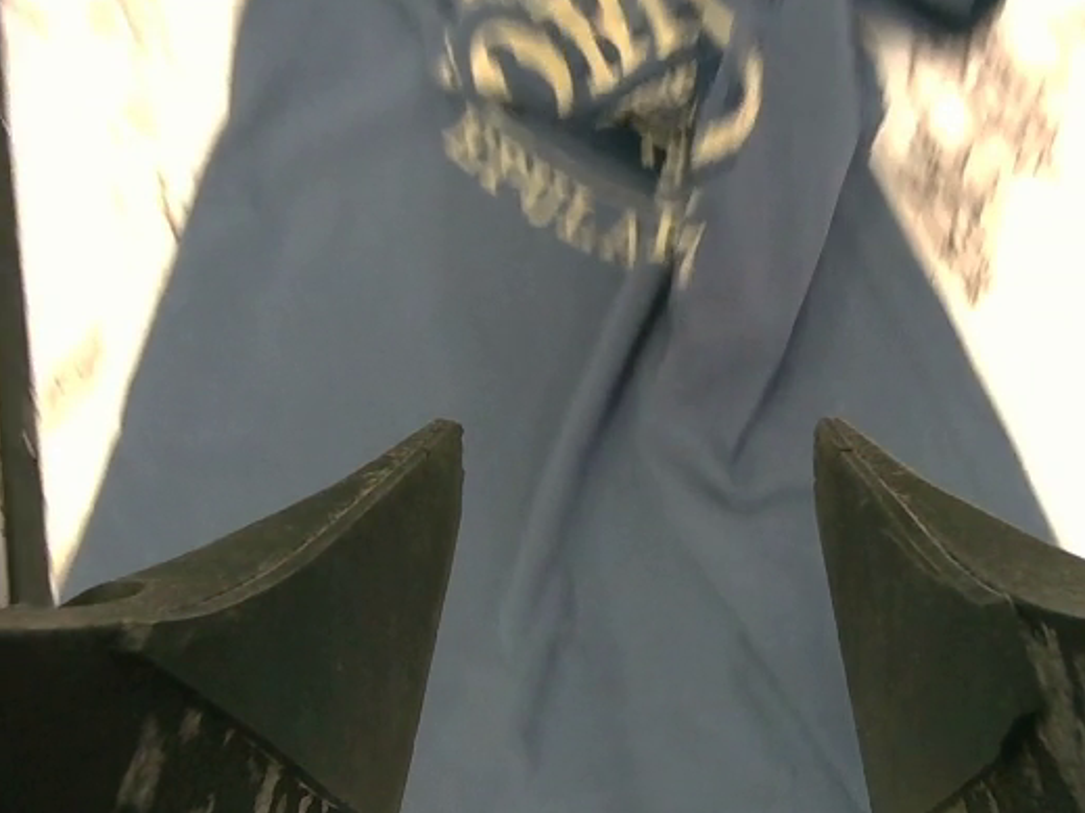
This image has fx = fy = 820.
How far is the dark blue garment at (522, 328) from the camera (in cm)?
32.7
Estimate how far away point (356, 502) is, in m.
0.104
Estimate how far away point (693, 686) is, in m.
0.289
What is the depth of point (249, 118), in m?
0.346
